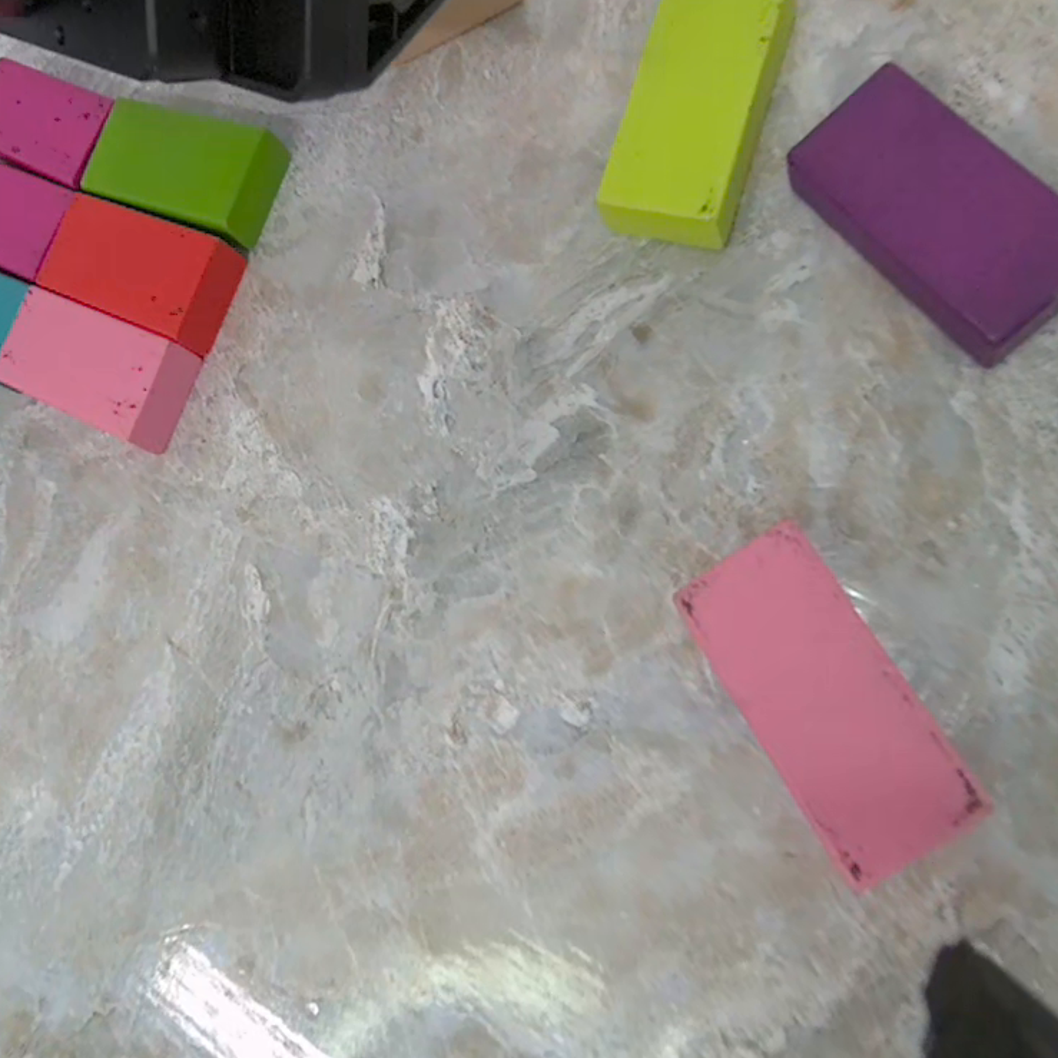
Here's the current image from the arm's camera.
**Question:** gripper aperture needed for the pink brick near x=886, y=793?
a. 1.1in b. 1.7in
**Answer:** a.

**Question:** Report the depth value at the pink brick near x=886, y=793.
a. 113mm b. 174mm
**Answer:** b.

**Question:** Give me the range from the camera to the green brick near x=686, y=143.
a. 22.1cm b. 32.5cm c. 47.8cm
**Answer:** a.

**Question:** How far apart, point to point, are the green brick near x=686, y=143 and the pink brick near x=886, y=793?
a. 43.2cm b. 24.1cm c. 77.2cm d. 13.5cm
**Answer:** d.

